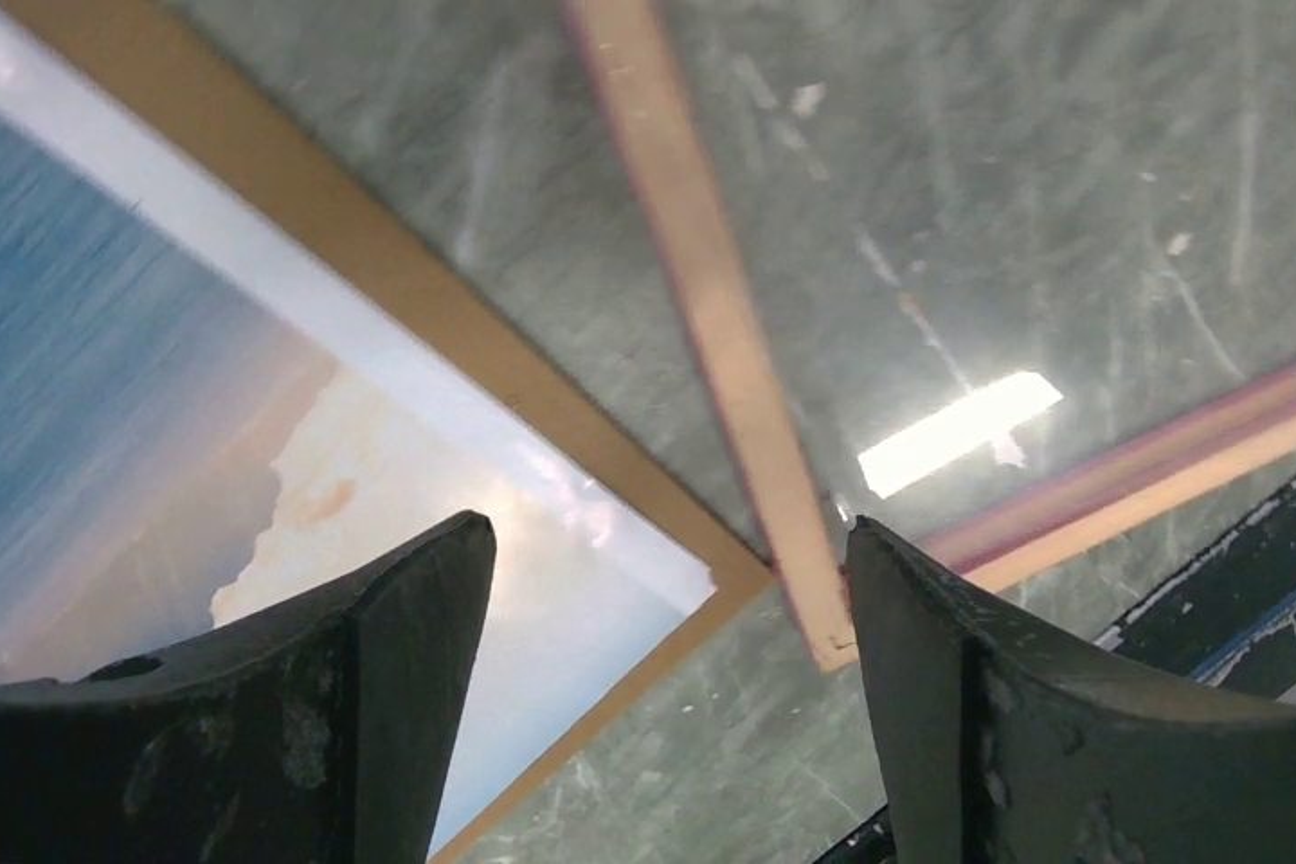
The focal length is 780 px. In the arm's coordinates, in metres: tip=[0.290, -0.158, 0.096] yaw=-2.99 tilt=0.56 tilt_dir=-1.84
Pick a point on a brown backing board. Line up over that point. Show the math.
Brown backing board: at (119, 36)
Spot straight below the gripper: (605, 389)
Offset right in the image ~ -0.101 m
Offset up in the image ~ 0.089 m
Image right, in the arm's axes = (cos(yaw), sin(yaw)) = (cos(-2.99), sin(-2.99)) = (-0.989, -0.151)
Image up, in the arm's axes = (-sin(yaw), cos(yaw)) = (0.151, -0.989)
Move = offset right * image right + offset up * image up = -0.101 * (-0.989, -0.151) + 0.089 * (0.151, -0.989) = (0.113, -0.073) m
Goal = tip + move = (0.290, -0.158) + (0.113, -0.073) = (0.403, -0.231) m
Length of the move = sqrt(0.113**2 + (-0.073)**2) = 0.135 m
Lined up before the move (within 0.02 m)? 0.135 >= 0.02, so no
